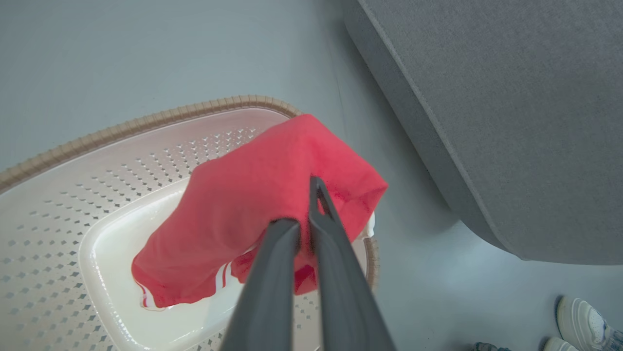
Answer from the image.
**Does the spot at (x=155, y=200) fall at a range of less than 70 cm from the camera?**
Yes

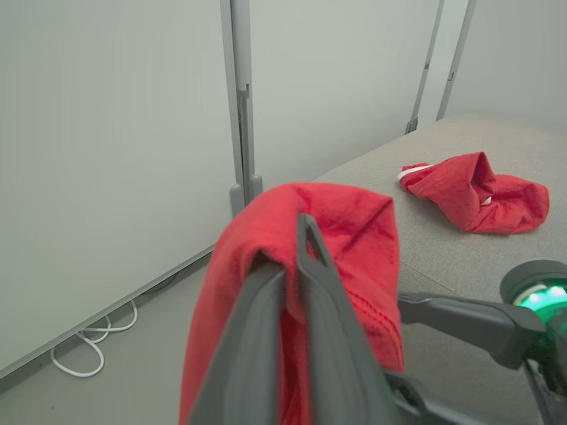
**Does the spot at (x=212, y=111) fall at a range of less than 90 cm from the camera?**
Yes

